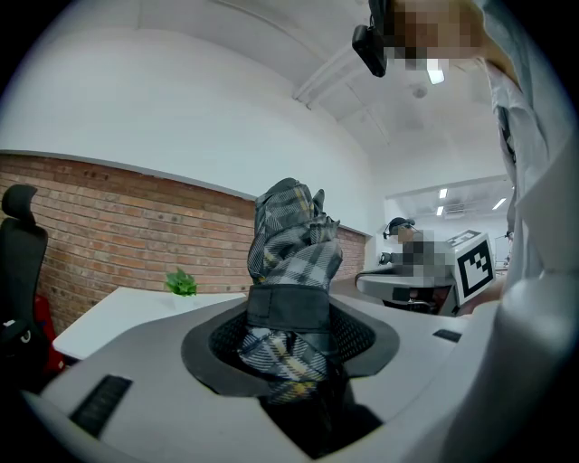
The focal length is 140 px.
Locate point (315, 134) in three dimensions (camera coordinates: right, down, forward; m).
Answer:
(0.286, -1.103, 1.358)

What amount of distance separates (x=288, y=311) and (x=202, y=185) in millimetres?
951

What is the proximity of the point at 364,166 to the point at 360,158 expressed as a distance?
15.5 centimetres

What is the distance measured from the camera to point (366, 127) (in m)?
1.80

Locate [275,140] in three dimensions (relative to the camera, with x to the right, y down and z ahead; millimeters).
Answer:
(-124, -760, 1024)

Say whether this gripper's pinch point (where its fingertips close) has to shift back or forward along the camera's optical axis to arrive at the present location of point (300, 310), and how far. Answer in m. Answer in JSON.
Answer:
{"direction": "back", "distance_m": 0.028}

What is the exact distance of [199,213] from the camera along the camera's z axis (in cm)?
81.1

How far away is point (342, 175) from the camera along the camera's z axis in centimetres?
158.9

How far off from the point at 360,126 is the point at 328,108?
0.64 metres

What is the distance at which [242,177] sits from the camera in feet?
2.80

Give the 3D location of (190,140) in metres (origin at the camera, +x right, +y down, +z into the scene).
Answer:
(-0.617, -0.560, 0.644)

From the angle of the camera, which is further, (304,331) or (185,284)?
(185,284)

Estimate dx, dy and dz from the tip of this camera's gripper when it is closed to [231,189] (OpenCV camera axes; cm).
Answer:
(-38.7, -31.9, 70.8)

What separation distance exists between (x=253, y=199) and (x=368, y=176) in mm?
2166

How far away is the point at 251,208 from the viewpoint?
40.73 inches

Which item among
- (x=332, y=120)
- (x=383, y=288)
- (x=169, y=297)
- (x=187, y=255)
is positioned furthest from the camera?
(x=332, y=120)

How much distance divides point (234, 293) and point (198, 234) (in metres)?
0.49

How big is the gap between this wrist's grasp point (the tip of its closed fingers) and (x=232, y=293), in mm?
980

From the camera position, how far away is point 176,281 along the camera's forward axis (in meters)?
0.50

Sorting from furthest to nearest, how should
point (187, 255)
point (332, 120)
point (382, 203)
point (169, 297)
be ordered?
point (382, 203) → point (332, 120) → point (187, 255) → point (169, 297)

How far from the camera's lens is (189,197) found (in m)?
0.77

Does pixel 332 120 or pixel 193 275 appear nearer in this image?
pixel 193 275

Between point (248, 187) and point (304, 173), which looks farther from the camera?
point (304, 173)

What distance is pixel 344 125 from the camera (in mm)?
1847

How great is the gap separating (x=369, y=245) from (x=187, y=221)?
245.2 cm

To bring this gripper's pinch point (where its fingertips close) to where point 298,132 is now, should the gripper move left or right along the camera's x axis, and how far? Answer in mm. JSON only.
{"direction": "right", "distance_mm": 81}

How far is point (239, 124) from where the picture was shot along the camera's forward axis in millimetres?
835
